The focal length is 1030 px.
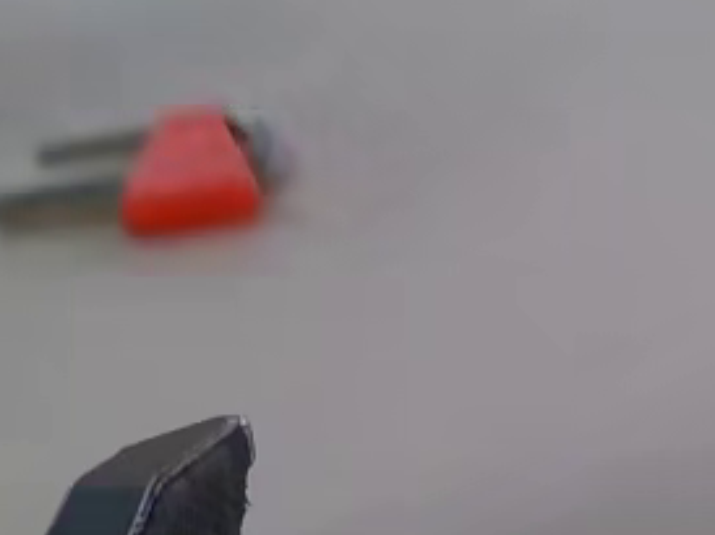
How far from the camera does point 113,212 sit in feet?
0.826

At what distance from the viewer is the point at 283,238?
23.6cm

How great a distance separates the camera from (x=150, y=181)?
0.241m

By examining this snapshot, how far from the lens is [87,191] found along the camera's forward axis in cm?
25.3

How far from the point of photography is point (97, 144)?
0.880 feet

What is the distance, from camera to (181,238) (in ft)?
0.790

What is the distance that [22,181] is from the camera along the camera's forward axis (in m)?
0.267

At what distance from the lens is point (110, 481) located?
0.077 meters

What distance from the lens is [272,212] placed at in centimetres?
24.4
